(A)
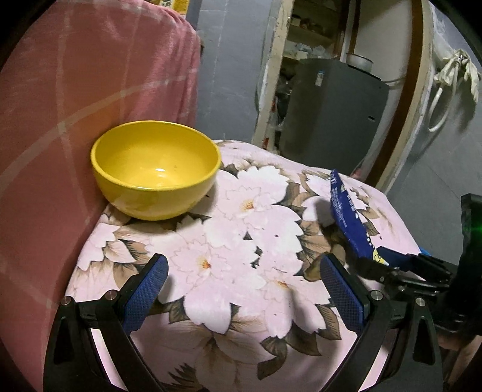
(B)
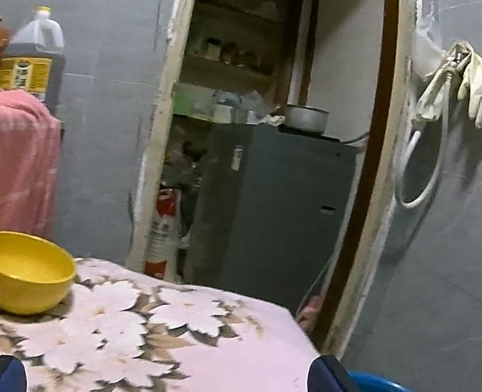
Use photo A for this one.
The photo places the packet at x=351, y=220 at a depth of 17.2 centimeters.
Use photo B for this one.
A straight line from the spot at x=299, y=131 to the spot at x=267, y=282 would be 62.2 centimeters long.
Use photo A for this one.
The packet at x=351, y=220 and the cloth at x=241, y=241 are 11.9 centimeters apart.
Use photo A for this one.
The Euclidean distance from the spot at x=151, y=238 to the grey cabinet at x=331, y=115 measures 107.5 centimeters.
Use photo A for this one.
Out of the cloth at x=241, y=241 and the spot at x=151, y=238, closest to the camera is the spot at x=151, y=238.
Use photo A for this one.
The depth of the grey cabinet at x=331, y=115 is 87.7 centimeters.
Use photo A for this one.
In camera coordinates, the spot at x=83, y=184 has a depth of 12.9 centimeters.
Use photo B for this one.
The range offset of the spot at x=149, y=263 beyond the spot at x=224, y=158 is 27.3 centimeters.
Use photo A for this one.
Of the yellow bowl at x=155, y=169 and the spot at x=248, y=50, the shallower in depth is the yellow bowl at x=155, y=169.
